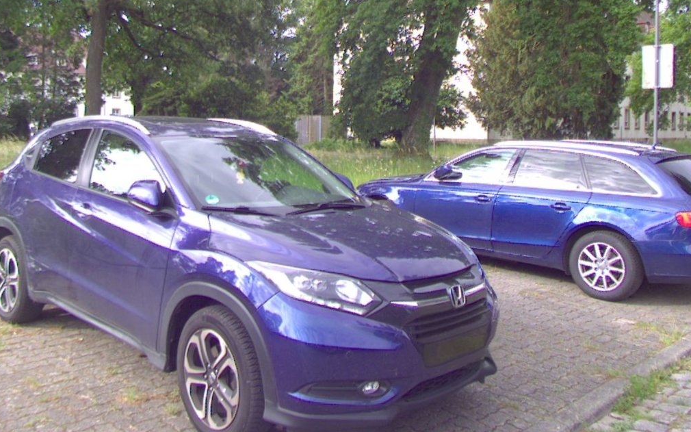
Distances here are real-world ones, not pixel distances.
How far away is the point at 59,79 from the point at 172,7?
18.4 meters

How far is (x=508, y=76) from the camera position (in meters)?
42.3

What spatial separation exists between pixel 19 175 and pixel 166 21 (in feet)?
66.7

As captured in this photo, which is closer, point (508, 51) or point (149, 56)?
point (149, 56)

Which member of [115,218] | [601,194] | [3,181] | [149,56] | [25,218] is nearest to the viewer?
[115,218]

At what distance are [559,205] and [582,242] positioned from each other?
394 millimetres

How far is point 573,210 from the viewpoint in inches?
276

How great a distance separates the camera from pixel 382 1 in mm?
23797

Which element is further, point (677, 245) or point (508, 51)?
point (508, 51)

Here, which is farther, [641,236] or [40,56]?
[40,56]

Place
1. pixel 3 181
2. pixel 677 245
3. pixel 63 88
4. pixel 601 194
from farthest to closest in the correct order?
pixel 63 88 > pixel 601 194 > pixel 677 245 > pixel 3 181

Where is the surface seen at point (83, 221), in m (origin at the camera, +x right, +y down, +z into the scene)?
(-1.70, 0.04, 4.25)

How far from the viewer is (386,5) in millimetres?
23023

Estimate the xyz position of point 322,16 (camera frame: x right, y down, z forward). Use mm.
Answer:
(-1125, -9261, 32083)

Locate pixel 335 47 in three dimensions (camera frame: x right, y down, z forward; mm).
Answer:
(-471, -7226, 29905)

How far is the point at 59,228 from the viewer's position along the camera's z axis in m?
4.50

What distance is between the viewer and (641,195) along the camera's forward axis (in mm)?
6699

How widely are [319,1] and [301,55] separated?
38709 millimetres

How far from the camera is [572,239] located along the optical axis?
7130 mm

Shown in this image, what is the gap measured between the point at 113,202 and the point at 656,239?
4.89 metres

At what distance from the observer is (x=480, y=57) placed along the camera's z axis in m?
43.5

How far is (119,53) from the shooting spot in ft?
92.7

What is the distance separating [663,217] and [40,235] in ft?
17.7
